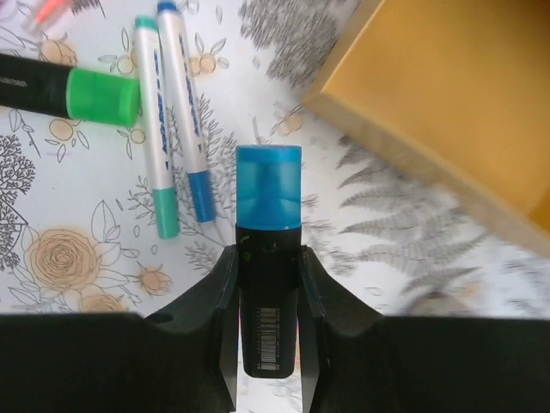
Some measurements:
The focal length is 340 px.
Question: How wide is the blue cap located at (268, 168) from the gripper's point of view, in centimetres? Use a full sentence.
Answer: The true width of the blue cap located at (268, 168) is 2.4 centimetres.

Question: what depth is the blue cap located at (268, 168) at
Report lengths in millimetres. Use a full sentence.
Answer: The distance from the camera to the blue cap located at (268, 168) is 120 millimetres.

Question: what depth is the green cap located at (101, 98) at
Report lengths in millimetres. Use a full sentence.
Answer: Looking through the camera, the green cap located at (101, 98) is about 175 millimetres away.

